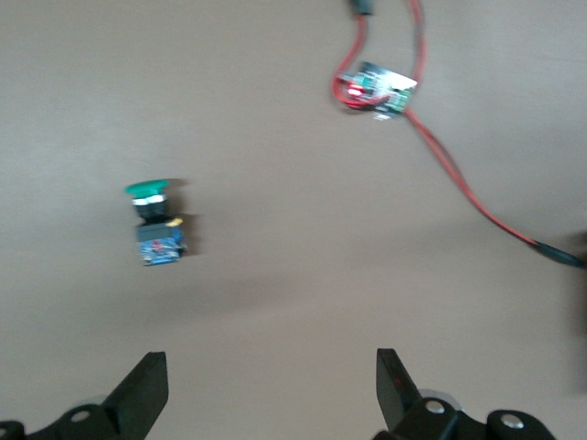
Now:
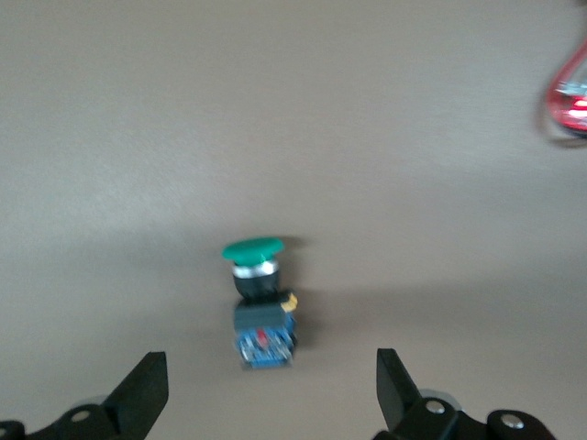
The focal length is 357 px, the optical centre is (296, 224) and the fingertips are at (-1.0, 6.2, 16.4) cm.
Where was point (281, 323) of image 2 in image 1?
[170, 236]
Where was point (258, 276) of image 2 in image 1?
[150, 203]
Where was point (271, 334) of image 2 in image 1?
[164, 242]
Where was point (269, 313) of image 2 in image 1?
[159, 228]
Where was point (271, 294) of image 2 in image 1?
[162, 216]
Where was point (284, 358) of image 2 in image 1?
[173, 257]
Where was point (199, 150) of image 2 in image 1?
[105, 119]
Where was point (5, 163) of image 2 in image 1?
out of view
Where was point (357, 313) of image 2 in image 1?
[224, 228]
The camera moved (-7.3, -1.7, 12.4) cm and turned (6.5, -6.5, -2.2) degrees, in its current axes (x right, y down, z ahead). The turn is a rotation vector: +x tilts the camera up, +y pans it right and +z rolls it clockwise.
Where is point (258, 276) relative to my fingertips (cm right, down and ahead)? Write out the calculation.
Match in image 1: (150, 203)
Lens distortion: small
Corrected for the turn = (150, 203) rotated by (-6.5, 6.5, 2.2) degrees = (196, 239)
Parallax in x = 196 − 258 = -62 px
Pixels from centre = 196 − 296 = -100 px
Depth = (focal length × move right − pixels from centre × move ahead) ÷ parallax = (357 × (-7.3) − (-100) × 12.4) ÷ (-62) = (-2606.1 − (-1240)) ÷ (-62) = -1366.1 ÷ (-62) = 22.0 cm
Right of the camera = (x − centre x) × depth ÷ focal length = (258 − 296) × 22.0 ÷ 357 = -2.3 cm
Down from the camera = (y − centre y) × depth ÷ focal length = (276 − 224) × 22.0 ÷ 357 = 3.2 cm
From the fingertips = (right, down, depth) − fingertips = (-2.3, 3.2, 22.0) − (-1.0, 6.2, 16.4) = (-1.3, -3.0, 5.6) cm
If I closed now, would that point be between the fingertips? no
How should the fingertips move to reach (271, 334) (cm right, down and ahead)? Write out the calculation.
Match in image 1: (164, 242)
Lens distortion: small
Corrected for the turn = (164, 242) rotated by (-6.5, 6.5, 2.2) degrees = (206, 277)
Parallax in x = 206 − 271 = -65 px
Pixels from centre = 206 − 296 = -90 px
Depth = (focal length × move right − pixels from centre × move ahead) ÷ parallax = (357 × (-7.3) − (-90) × 12.4) ÷ (-65) = (-2606.1 − (-1116)) ÷ (-65) = -1490.1 ÷ (-65) = 22.9 cm
Right of the camera = (x − centre x) × depth ÷ focal length = (271 − 296) × 22.9 ÷ 357 = -1.6 cm
Down from the camera = (y − centre y) × depth ÷ focal length = (334 − 224) × 22.9 ÷ 357 = 7.1 cm
From the fingertips = (right, down, depth) − fingertips = (-1.6, 7.1, 22.9) − (-1.0, 6.2, 16.4) = (-0.6, 0.9, 6.5) cm
If I closed now, would that point be between the fingertips? no
